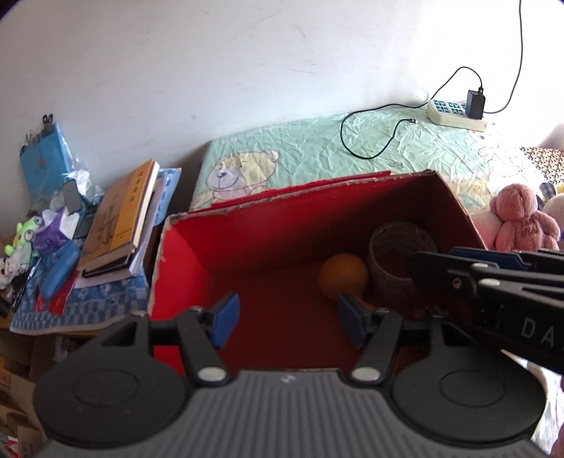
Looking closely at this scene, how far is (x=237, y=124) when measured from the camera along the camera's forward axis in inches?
23.65

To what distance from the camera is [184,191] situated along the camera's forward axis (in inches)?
27.82

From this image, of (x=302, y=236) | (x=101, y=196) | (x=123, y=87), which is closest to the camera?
(x=302, y=236)

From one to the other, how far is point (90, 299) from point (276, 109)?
58.1 cm

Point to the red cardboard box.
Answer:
(197, 253)

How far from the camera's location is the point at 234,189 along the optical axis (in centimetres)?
46.9

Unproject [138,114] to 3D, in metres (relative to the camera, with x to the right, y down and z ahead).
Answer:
(-0.384, -0.300, 0.527)

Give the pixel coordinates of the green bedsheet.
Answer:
(317,141)

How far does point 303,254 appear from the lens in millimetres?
322

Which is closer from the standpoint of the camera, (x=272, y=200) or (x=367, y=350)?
(x=367, y=350)

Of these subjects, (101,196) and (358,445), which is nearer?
(358,445)

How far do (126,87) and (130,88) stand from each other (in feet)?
0.043

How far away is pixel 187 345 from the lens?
0.234ft

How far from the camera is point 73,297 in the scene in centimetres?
37.9

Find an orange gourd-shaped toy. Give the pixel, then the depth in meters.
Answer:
[342,275], 0.268 meters

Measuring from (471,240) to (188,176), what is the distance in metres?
0.695

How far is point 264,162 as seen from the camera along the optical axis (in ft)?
1.663

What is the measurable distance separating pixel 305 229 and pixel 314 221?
0.62 inches

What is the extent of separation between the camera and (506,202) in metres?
0.234

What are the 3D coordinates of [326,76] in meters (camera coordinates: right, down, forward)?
(0.082, -0.366, 0.527)
